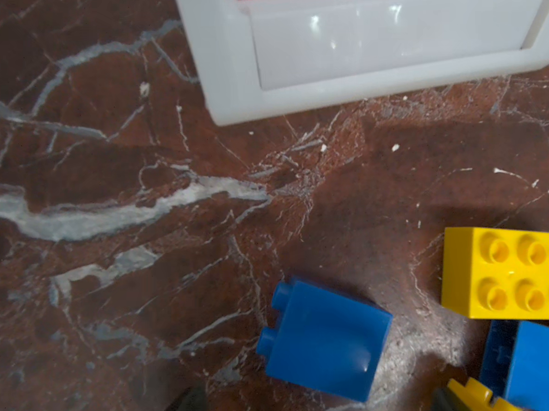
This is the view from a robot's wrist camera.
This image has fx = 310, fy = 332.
Q1. If we want the blue brick at 323,345 and the yellow cube at 508,272 less likely to touch, which way should the yellow cube at 508,272 be nudged sideways in the picture, left or right?
A1. Right.

Q2. If I want to set a napkin beside the yellow cube at 508,272 on the side away from the blue brick at 323,345, which side of the yellow cube at 508,272 is that in the image, right or left?
A2. Right.

Q3. If pixel rows were numbered from the bottom of the photo upward, which of the blue brick at 323,345 or the yellow cube at 508,272 would sit on a lower-numbered row?
A3. The blue brick.

